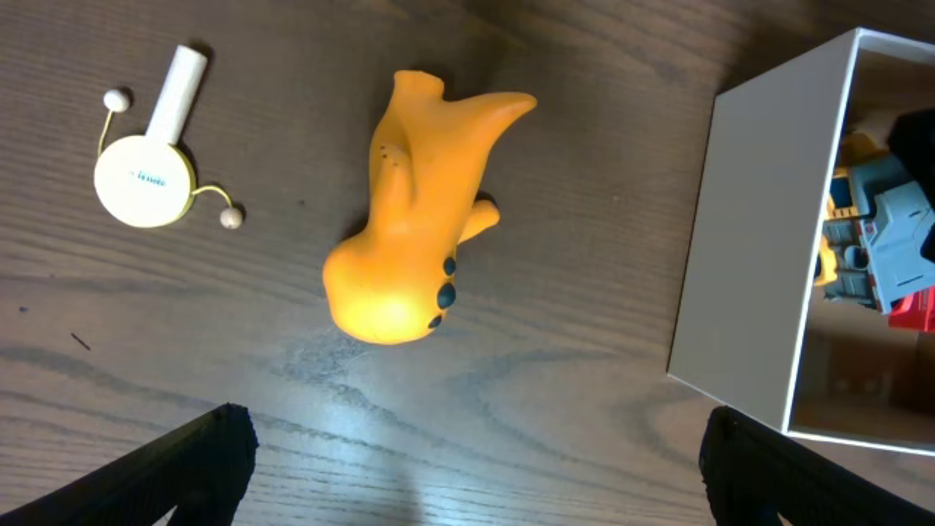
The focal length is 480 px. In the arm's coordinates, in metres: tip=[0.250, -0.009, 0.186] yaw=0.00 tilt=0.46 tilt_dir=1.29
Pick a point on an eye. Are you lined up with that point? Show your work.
Eye: at (446, 292)
Where the gripper would land: (429, 327)
Gap right in the picture ≈ 0.008 m
Gap up in the picture ≈ 0.018 m
Picture right, in the arm's axes = (cos(yaw), sin(yaw)) = (cos(0.00), sin(0.00)) = (1.000, 0.000)
Picture up, in the arm's axes = (-sin(yaw), cos(yaw)) = (0.000, 1.000)
Move = gap right × picture right + gap up × picture up = 0.008 × (1.000, 0.000) + 0.018 × (0.000, 1.000) = (0.008, 0.018) m
Goal = tip + move = (0.250, -0.009) + (0.008, 0.018) = (0.258, 0.009) m
Length of the move = √(0.008² + 0.018²) = 0.01970 m
Lined up (within 0.02 m)? 0.01970 < 0.02, so yes
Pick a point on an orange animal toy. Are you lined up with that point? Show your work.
Orange animal toy: at (390, 265)
Where the gripper would land: (429, 327)
Gap right in the picture ≈ -0.019 m
Gap up in the picture ≈ 0.031 m
Picture right, in the arm's axes = (cos(yaw), sin(yaw)) = (cos(0.00), sin(0.00)) = (1.000, 0.000)
Picture up, in the arm's axes = (-sin(yaw), cos(yaw)) = (0.000, 1.000)
Move = gap right × picture right + gap up × picture up = -0.019 × (1.000, 0.000) + 0.031 × (0.000, 1.000) = (-0.019, 0.031) m
Goal = tip + move = (0.250, -0.009) + (-0.019, 0.031) = (0.231, 0.022) m
Length of the move = √((-0.019)² + 0.031²) = 0.036 m
Lined up (within 0.02 m)? 0.036 ≥ 0.02, so no
